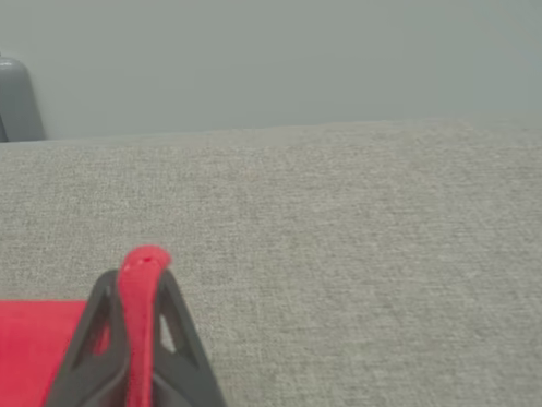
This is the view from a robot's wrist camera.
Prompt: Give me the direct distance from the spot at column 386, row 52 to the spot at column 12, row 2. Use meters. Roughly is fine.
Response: 0.35 m

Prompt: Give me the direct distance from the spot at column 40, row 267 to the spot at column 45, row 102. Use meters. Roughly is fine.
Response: 0.40 m

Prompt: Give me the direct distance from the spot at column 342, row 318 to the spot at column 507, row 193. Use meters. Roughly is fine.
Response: 0.09 m

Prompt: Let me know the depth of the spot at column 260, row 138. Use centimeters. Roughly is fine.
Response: 25 cm

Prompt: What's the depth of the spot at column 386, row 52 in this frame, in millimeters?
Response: 547 mm

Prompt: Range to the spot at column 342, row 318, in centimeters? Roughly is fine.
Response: 17 cm

